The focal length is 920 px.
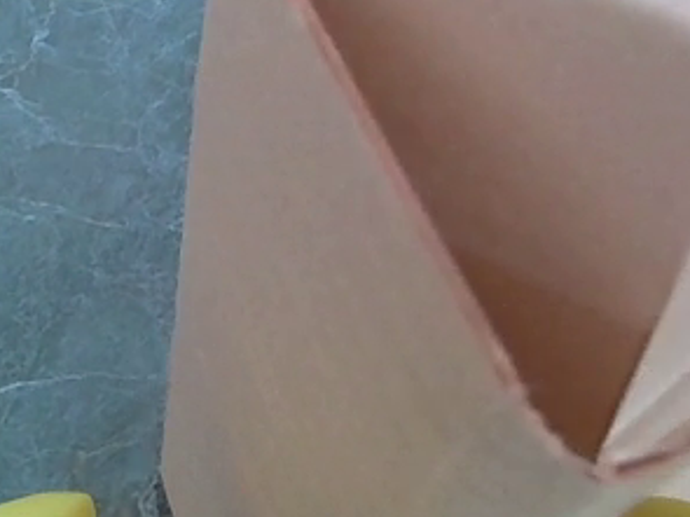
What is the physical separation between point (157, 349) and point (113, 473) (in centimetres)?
2.0

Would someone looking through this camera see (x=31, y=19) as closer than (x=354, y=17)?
No

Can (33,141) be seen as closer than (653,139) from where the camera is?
No

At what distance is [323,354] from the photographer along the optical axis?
6.7 cm

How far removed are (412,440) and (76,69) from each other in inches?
4.80

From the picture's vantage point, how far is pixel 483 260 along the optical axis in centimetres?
5.9

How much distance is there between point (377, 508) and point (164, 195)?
99 millimetres

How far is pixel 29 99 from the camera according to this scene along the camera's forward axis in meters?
0.156

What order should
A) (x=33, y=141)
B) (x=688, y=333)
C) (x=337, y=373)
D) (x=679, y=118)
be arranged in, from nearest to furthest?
(x=679, y=118)
(x=337, y=373)
(x=33, y=141)
(x=688, y=333)

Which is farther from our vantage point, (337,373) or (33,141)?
(33,141)

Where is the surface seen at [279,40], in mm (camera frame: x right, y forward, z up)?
(-4, 58, 14)

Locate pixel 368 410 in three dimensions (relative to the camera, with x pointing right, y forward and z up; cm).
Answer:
(0.2, 6.4, -1.0)

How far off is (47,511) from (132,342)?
2.38 inches

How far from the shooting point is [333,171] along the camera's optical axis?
5.8 cm

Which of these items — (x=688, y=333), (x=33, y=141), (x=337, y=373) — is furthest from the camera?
(x=688, y=333)

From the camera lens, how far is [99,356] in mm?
143

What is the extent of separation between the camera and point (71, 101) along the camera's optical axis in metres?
0.158

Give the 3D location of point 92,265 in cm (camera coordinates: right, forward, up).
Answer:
(-4.1, 14.8, -0.1)

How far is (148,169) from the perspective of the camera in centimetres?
15.8

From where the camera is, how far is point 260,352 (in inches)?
3.09

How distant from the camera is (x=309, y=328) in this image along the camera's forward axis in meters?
0.068

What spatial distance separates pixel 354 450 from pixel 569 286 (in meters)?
0.022
